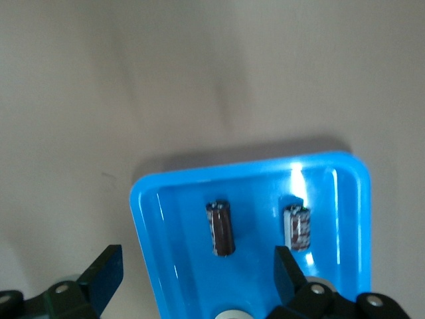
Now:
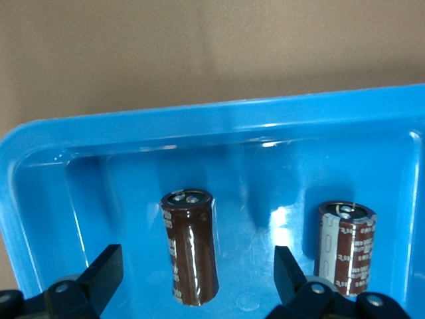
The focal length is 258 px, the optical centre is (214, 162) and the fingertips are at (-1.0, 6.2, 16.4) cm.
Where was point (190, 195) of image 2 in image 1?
[219, 203]
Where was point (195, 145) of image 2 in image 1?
[220, 180]
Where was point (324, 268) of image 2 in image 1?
[286, 238]
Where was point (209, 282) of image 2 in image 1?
[230, 244]
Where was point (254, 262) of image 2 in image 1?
[254, 236]
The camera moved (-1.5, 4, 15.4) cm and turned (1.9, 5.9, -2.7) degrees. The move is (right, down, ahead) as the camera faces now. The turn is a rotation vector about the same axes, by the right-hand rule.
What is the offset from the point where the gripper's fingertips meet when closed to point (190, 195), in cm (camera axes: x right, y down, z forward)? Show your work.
Same point in image 1: (219, 203)
Lens distortion: small
Corrected for the turn = (219, 203) rotated by (-1.9, -5.9, 2.7) degrees = (190, 212)
Shift in y = 212 - 195 = 17 px
Pixels from centre = 212 - 162 = 50 px
Depth = (focal length × move down - pixels from centre × move ahead) / shift = (258 × 4 - 50 × 15.4) / 17 = (1032 - 770) / 17 = 262 / 17 = 15.4 cm
Right of the camera = (x - centre x) × depth / focal length = (190 - 214) × 15.4 / 258 = -1.4 cm
Down from the camera = (y - centre y) × depth / focal length = (195 - 162) × 15.4 / 258 = 2.0 cm
From the fingertips = (right, down, depth) - fingertips = (-1.4, 2.0, 15.4) - (-1.0, 6.2, 16.4) = (-0.4, -4.2, -1.0) cm
Between the fingers? no
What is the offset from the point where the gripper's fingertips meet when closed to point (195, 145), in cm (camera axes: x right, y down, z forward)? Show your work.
Same point in image 1: (220, 180)
Lens distortion: small
Corrected for the turn = (220, 180) rotated by (-1.9, -5.9, 2.7) degrees = (192, 188)
Shift in y = 188 - 145 = 43 px
Pixels from centre = 188 - 162 = 26 px
Depth = (focal length × move down - pixels from centre × move ahead) / shift = (258 × 4 - 26 × 15.4) / 43 = (1032 - 400.4) / 43 = 631.6 / 43 = 14.7 cm
Right of the camera = (x - centre x) × depth / focal length = (195 - 214) × 14.7 / 258 = -1.1 cm
Down from the camera = (y - centre y) × depth / focal length = (145 - 162) × 14.7 / 258 = -1.0 cm
From the fingertips = (right, down, depth) - fingertips = (-1.1, -1.0, 14.7) - (-1.0, 6.2, 16.4) = (-0.1, -7.2, -1.7) cm
Between the fingers? no
